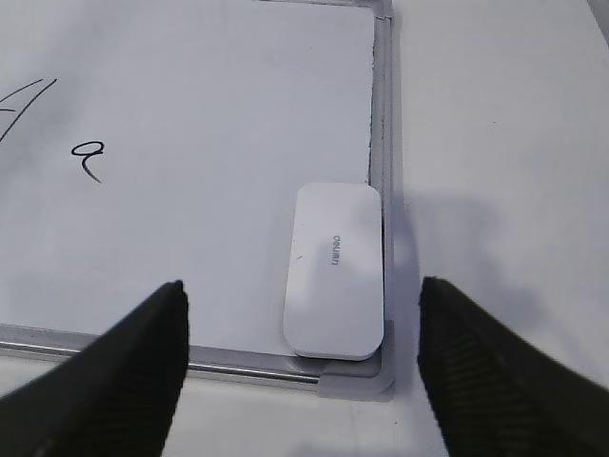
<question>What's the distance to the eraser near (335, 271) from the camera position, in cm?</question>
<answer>Approximately 30.3cm.</answer>
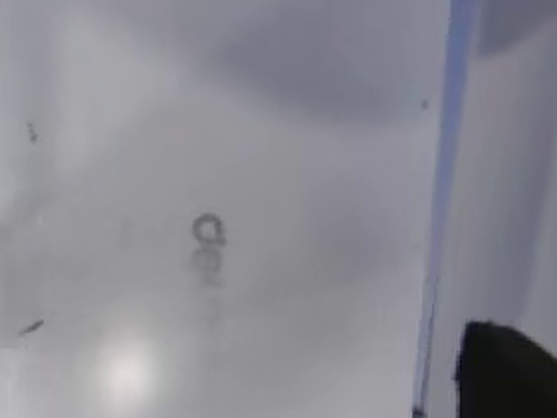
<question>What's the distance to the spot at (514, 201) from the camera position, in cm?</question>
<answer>Approximately 18.2cm.</answer>
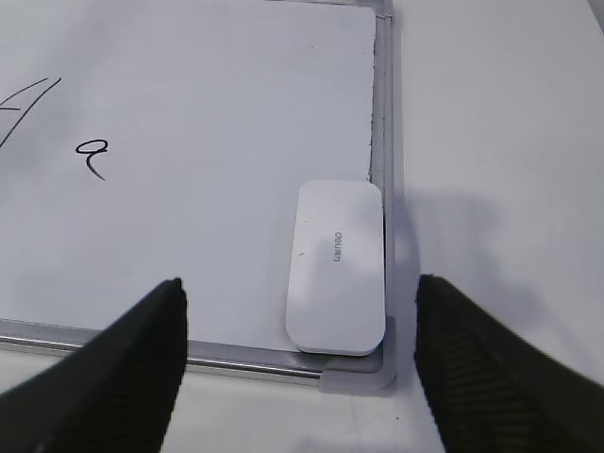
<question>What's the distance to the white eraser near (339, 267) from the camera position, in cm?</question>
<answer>Approximately 30.3cm.</answer>
